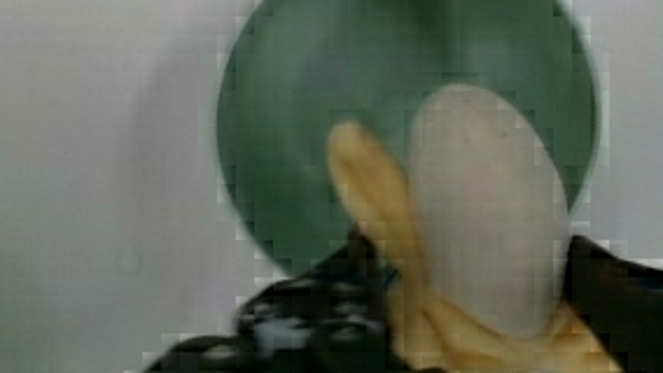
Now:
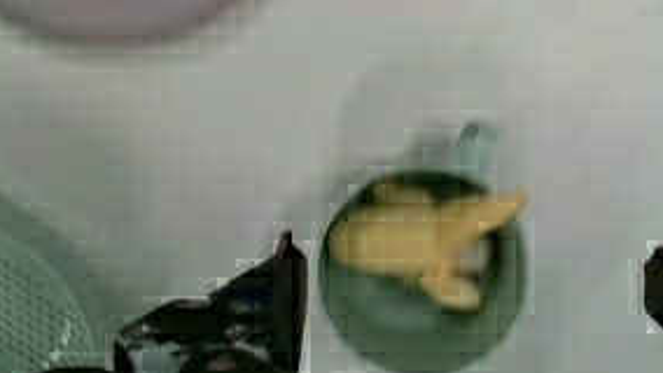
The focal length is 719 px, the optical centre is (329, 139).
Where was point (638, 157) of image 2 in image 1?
out of view
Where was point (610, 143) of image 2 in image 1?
out of view
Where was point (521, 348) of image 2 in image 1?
out of view
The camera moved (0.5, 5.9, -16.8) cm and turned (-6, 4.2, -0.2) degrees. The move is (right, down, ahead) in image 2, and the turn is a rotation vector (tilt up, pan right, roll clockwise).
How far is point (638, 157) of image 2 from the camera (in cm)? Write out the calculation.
Same point in image 1: out of view, so can't triangulate
Depth by eye ≈ 43.7 cm
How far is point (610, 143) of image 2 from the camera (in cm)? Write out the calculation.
Same point in image 1: out of view, so can't triangulate
Depth by eye ≈ 43.8 cm
